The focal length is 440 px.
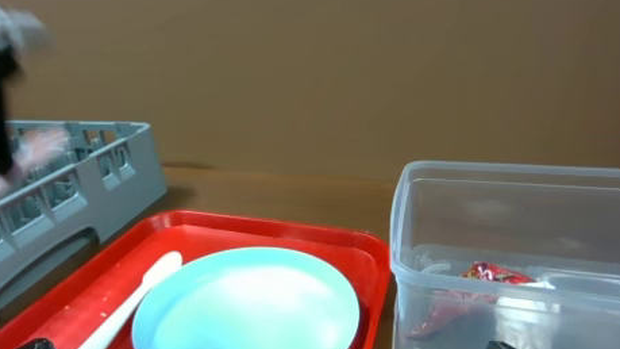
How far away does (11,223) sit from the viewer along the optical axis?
1.289 ft

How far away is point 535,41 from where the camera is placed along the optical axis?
0.522 metres

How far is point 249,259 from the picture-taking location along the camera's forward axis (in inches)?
16.97

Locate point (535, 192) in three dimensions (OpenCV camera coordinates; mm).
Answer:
(190, 16, 389)

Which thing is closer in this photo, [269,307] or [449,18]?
[269,307]

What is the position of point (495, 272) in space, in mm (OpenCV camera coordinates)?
(162, 87, 396)

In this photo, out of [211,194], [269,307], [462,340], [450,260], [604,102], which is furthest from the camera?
[211,194]

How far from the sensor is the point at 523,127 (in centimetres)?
55.9

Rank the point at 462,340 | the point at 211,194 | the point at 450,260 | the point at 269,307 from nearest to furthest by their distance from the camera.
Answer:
the point at 462,340 → the point at 269,307 → the point at 450,260 → the point at 211,194

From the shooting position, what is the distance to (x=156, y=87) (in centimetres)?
67.7

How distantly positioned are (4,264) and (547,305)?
432mm

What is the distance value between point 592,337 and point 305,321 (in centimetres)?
19.7

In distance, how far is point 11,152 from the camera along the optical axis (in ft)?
1.043

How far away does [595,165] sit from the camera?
553mm

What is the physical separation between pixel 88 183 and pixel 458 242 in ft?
1.318

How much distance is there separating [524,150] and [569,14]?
6.17 inches

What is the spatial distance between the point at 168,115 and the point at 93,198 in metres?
0.238

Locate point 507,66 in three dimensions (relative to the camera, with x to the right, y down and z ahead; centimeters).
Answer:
(22.8, -12.4, 53.9)

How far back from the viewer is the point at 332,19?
1.869 ft

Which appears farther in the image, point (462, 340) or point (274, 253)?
point (274, 253)

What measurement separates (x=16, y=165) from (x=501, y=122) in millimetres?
526

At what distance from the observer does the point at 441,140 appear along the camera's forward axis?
0.591 m

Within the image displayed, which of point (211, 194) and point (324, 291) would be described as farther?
point (211, 194)
